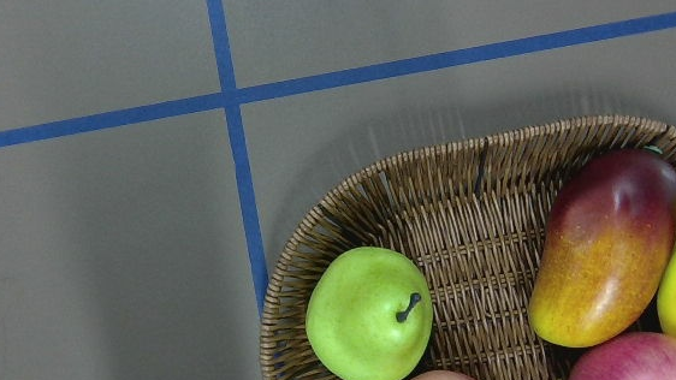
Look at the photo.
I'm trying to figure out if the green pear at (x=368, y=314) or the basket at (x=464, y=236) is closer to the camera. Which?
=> green pear
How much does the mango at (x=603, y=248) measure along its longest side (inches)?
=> 4.5
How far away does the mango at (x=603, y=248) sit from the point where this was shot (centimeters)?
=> 29.8
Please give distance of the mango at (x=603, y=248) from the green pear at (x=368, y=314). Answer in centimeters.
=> 13.3
